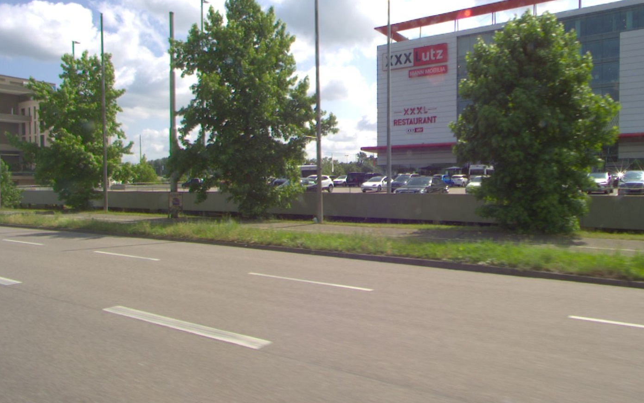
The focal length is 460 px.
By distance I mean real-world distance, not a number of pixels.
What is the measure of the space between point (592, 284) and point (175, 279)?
7.49m

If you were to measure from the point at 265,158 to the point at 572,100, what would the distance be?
13140mm

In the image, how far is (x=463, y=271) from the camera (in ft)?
29.7

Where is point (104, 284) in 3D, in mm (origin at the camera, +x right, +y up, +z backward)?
(-3663, -1353, -8216)

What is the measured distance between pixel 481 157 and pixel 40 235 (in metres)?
15.7

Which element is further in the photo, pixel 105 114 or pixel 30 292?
pixel 105 114

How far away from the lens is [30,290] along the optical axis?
7.87 meters

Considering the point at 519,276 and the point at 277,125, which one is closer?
the point at 519,276

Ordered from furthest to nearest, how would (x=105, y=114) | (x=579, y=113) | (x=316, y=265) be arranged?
1. (x=105, y=114)
2. (x=579, y=113)
3. (x=316, y=265)

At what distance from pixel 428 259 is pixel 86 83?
1203 inches

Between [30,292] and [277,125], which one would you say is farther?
[277,125]

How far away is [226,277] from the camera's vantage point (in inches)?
344

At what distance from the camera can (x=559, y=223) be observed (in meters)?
12.6

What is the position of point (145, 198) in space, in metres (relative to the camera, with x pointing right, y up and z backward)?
(-13.44, 0.22, -36.85)

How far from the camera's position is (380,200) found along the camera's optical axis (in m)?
23.9

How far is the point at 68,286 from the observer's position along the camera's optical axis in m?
8.08

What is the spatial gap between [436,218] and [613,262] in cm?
1400

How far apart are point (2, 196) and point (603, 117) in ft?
141

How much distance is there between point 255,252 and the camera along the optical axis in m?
12.2

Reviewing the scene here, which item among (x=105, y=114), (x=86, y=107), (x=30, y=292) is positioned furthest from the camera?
(x=86, y=107)

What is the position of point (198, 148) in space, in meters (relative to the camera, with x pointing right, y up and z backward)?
(-5.29, 2.19, -20.40)

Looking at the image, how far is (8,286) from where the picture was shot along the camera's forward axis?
27.1 feet

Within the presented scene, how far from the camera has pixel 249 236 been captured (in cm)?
1373
